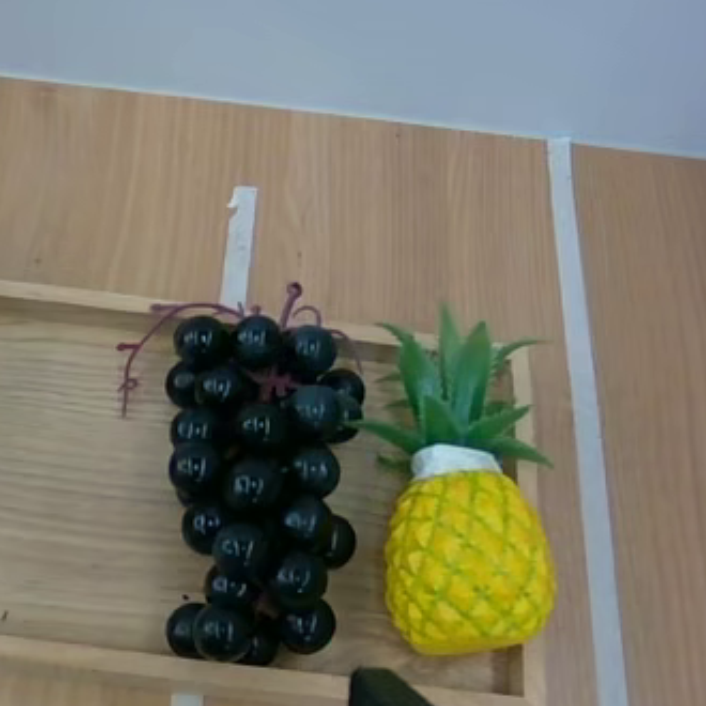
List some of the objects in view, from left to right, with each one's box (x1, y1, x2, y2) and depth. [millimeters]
- black grape bunch: [158, 285, 366, 665]; 329 mm
- yellow toy pineapple: [357, 310, 554, 655]; 273 mm

